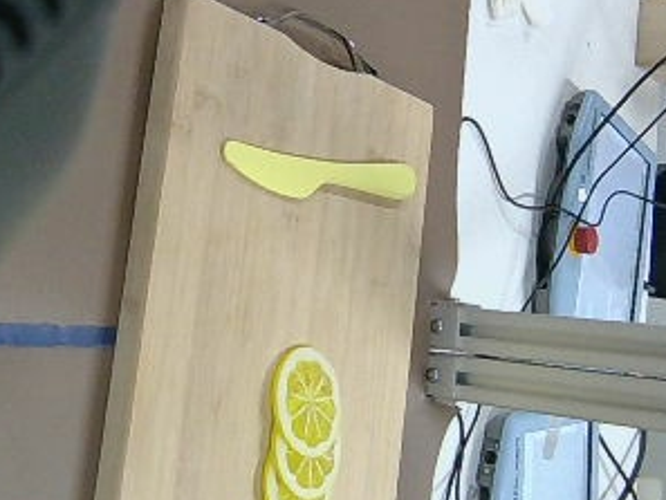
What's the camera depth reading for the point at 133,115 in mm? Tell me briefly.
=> Approximately 489 mm.
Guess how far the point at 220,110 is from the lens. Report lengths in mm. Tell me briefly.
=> Approximately 514 mm.
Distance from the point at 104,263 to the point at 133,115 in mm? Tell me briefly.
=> Just about 72 mm.
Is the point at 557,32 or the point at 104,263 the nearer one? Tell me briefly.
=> The point at 104,263 is the nearer one.
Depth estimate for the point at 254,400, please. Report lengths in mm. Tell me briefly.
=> Close to 544 mm.
